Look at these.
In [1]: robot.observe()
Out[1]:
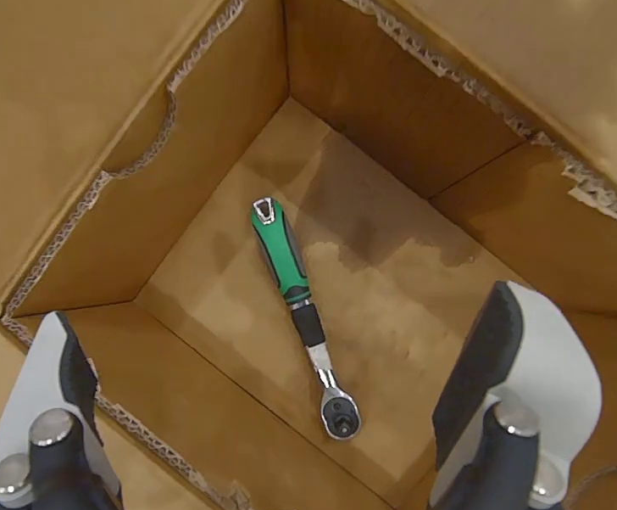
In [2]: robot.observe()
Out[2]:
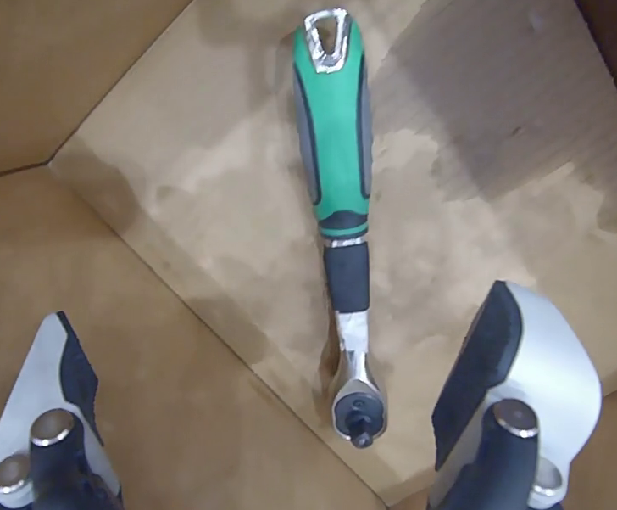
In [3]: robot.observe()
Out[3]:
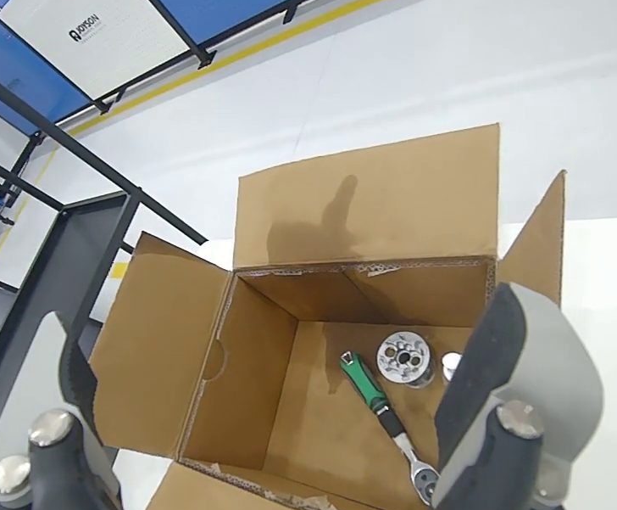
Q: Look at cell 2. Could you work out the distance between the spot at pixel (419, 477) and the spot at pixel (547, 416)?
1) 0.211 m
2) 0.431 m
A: 1
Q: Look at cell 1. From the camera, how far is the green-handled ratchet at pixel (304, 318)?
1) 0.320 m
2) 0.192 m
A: 1
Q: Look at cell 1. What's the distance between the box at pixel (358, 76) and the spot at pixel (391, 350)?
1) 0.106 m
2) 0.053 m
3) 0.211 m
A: 3
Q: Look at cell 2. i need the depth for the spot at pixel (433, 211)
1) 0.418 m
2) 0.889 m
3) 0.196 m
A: 3
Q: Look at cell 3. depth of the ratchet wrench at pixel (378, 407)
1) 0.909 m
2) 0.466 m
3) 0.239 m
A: 2
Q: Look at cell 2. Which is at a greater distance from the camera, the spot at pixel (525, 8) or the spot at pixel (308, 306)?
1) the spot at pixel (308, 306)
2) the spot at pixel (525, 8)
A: 1
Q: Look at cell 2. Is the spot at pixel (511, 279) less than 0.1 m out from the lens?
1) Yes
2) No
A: 2
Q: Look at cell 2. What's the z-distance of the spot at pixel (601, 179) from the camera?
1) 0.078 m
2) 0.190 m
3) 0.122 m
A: 2
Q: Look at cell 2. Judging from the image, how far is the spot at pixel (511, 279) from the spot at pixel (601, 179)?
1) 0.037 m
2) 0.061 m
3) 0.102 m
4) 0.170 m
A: 2
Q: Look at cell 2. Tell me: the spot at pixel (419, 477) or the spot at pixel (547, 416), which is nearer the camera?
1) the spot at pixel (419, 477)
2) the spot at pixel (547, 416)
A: 2
